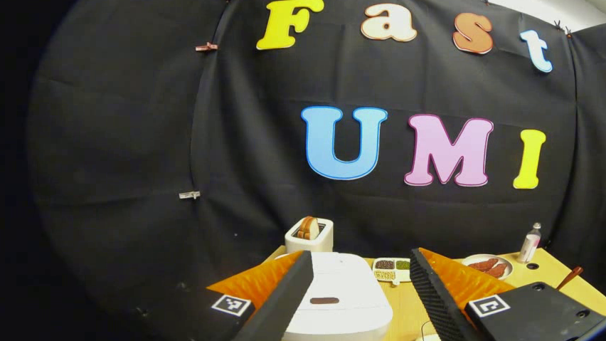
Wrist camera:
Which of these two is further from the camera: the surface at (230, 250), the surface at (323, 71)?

surface at (230, 250)

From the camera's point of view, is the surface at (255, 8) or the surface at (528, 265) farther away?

surface at (255, 8)

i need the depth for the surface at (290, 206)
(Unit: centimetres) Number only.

92.2

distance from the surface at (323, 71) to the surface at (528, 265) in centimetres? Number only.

121.7

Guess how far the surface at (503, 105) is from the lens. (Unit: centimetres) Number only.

58.9

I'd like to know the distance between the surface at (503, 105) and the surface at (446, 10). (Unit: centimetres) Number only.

54.9

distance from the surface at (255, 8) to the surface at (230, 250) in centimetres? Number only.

135.4

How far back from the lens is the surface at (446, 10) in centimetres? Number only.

58.7

